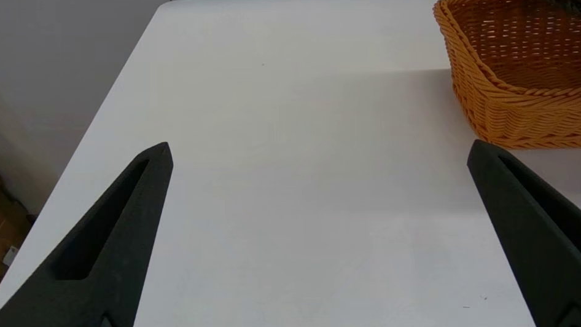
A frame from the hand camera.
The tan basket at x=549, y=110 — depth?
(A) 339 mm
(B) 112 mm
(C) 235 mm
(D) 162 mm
(A) 339 mm

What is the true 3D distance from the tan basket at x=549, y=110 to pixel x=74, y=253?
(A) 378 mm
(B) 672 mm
(A) 378 mm

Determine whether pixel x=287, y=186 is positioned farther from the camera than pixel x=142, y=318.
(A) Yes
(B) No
(A) Yes

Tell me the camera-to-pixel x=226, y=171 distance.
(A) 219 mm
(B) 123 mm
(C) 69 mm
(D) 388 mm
(D) 388 mm

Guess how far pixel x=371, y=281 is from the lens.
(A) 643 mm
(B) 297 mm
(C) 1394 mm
(B) 297 mm

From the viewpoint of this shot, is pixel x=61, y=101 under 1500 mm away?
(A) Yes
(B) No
(A) Yes

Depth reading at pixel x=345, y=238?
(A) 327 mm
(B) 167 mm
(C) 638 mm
(A) 327 mm

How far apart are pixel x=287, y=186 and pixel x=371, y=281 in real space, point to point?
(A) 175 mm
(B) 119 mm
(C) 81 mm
(B) 119 mm

